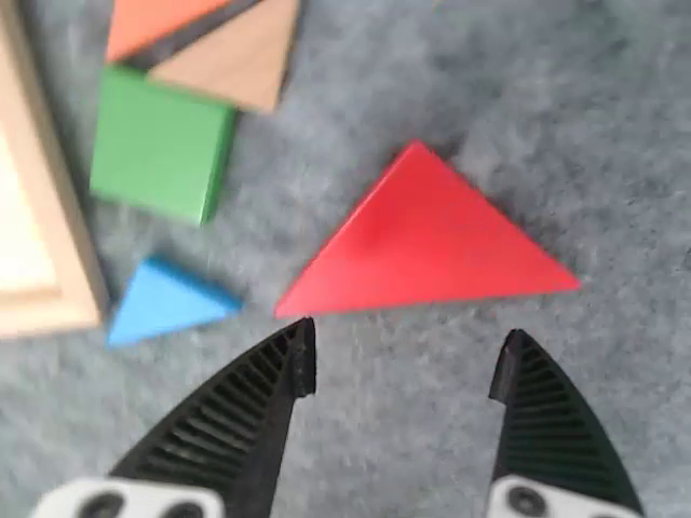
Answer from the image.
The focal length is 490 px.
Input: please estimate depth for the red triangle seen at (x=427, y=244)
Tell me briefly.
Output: From the lens, the red triangle seen at (x=427, y=244) is about 148 mm away.
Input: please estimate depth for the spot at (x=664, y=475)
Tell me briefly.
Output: From the lens, the spot at (x=664, y=475) is about 183 mm away.
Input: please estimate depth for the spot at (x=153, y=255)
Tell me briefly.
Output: From the lens, the spot at (x=153, y=255) is about 161 mm away.
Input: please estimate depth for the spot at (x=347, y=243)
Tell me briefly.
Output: From the lens, the spot at (x=347, y=243) is about 149 mm away.
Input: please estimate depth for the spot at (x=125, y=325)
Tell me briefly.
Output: From the lens, the spot at (x=125, y=325) is about 161 mm away.
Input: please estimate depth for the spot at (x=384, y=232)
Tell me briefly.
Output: From the lens, the spot at (x=384, y=232) is about 147 mm away.
